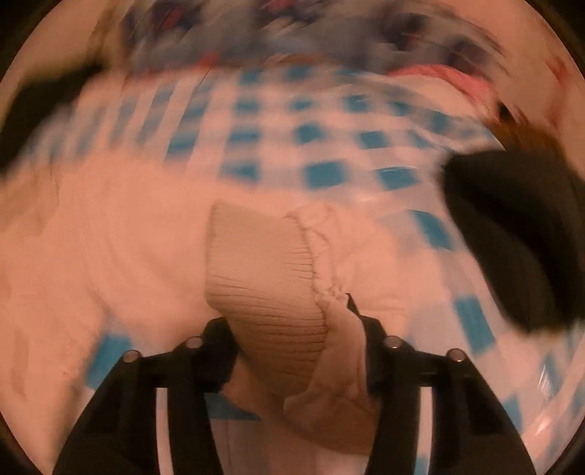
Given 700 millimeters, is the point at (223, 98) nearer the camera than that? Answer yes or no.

Yes.

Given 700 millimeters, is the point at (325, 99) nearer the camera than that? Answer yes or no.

Yes.

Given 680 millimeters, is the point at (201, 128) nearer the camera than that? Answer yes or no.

Yes.

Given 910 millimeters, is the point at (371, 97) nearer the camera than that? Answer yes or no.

Yes.

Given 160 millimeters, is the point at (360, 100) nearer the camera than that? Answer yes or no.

No.

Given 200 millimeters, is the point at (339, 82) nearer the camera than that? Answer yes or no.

No.

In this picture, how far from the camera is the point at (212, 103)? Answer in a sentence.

It's roughly 387 millimeters from the lens.

